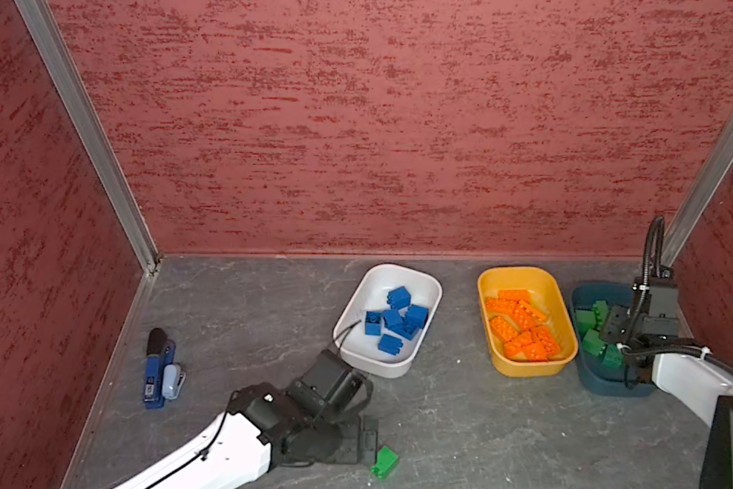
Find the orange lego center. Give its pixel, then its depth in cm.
(500, 323), 109.8 cm
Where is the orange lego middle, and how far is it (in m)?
(524, 349), 1.079 m
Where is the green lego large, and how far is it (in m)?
(383, 460), 0.904 m
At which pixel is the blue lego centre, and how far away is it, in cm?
(415, 317), 109.7 cm
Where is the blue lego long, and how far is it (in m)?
(399, 295), 1.142 m
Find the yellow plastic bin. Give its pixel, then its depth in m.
(542, 284), 1.137 m
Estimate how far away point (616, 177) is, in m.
1.104
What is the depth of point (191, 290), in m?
1.180
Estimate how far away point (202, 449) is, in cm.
50.6
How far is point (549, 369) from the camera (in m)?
1.034
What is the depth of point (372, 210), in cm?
116.9
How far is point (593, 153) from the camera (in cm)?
106.0
